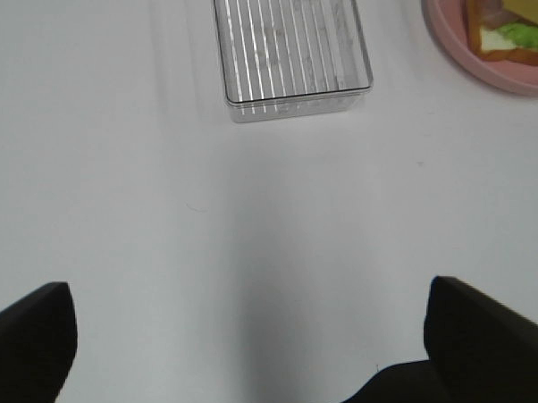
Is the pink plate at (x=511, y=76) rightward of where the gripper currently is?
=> Yes.
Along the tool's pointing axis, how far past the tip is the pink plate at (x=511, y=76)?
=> Approx. 350 mm.
